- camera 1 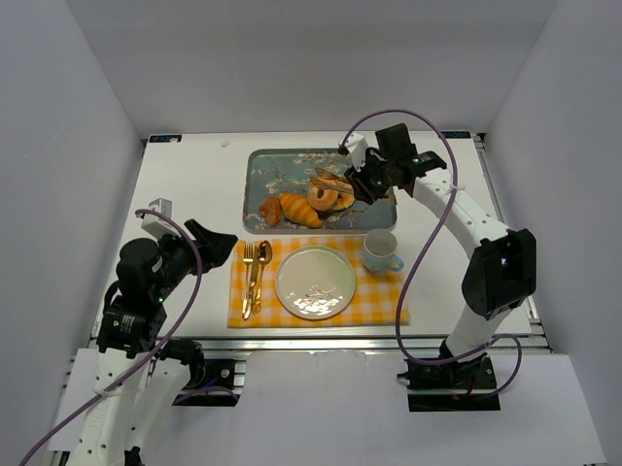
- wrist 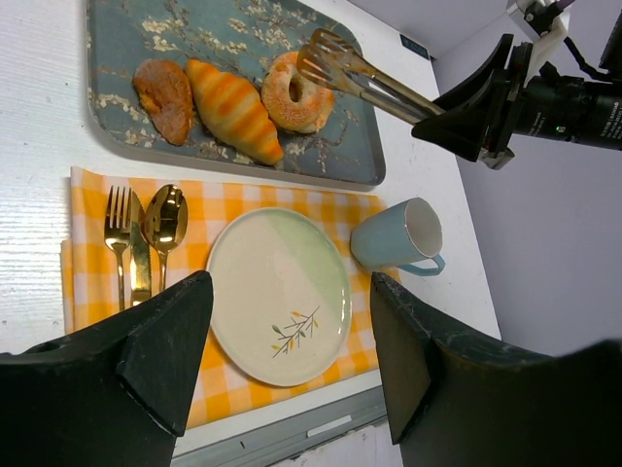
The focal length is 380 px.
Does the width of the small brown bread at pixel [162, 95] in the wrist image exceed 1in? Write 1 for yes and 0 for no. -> 1
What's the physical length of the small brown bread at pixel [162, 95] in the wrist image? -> around 3.6in
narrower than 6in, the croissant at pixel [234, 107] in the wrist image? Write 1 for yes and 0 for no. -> 1
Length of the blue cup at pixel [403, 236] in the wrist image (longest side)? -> around 5.0in
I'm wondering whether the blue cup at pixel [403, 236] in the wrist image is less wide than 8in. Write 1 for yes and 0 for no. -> 1
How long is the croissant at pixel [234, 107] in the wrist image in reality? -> around 5.1in
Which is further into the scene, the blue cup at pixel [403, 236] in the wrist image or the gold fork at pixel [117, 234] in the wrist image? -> the blue cup
